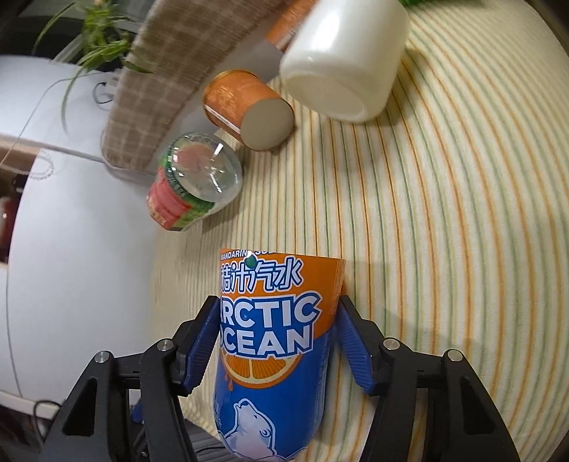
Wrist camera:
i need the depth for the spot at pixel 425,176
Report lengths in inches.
4.1 inches

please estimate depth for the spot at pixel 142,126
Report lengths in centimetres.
33.6 centimetres

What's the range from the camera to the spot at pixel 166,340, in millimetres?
71 millimetres

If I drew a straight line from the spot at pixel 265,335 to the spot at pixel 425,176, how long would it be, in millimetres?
110 millimetres

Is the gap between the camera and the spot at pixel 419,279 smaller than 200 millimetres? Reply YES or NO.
YES

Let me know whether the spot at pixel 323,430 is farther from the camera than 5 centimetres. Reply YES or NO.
YES

